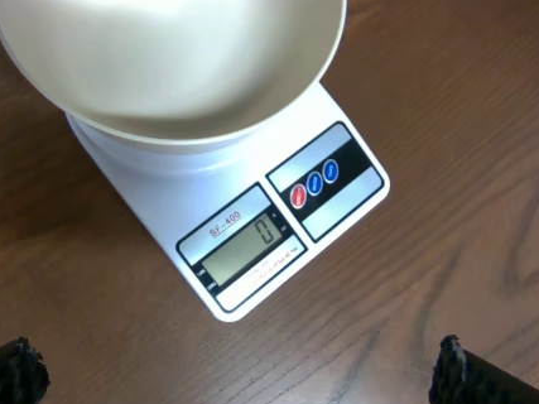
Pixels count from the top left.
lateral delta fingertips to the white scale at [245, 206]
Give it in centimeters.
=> right: 0.3 cm
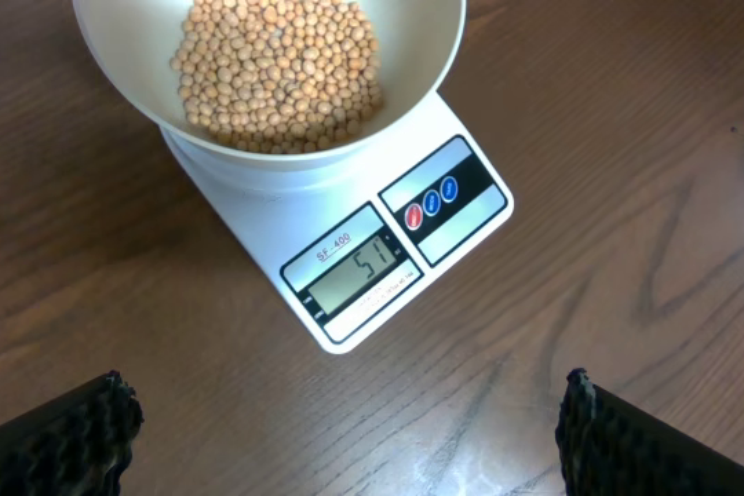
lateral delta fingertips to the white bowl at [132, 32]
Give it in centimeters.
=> left: 10.5 cm
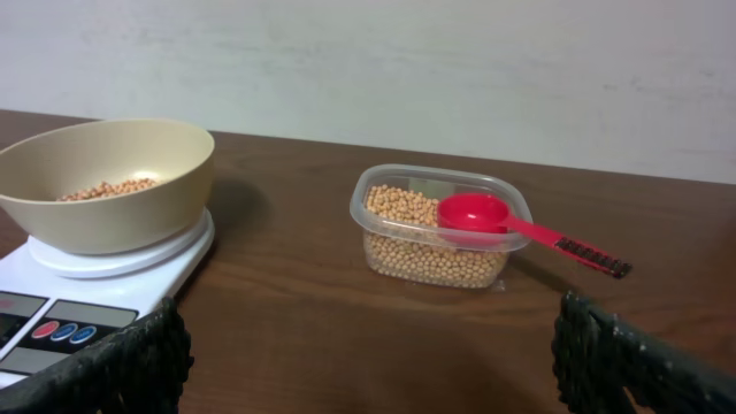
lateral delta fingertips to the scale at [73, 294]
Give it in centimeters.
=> left: 22.8 cm
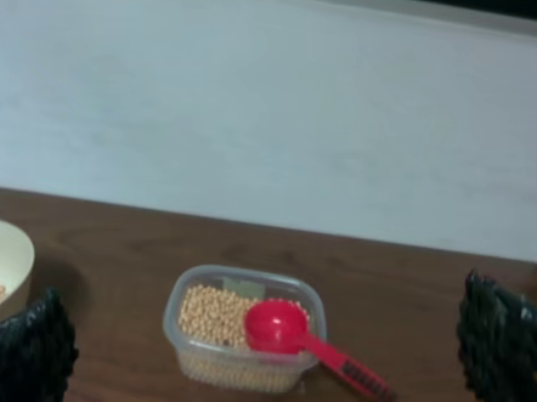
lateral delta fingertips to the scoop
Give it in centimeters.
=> right: 2.3 cm
